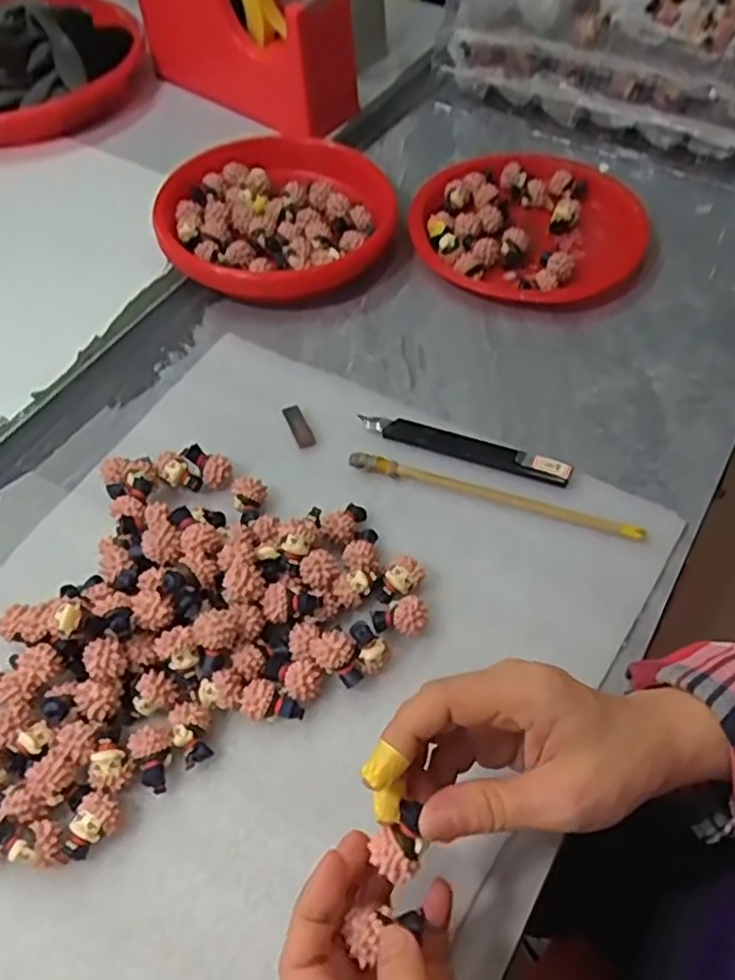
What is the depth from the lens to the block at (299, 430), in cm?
46.0
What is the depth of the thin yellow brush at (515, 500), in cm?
42.7
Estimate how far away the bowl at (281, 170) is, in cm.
55.9
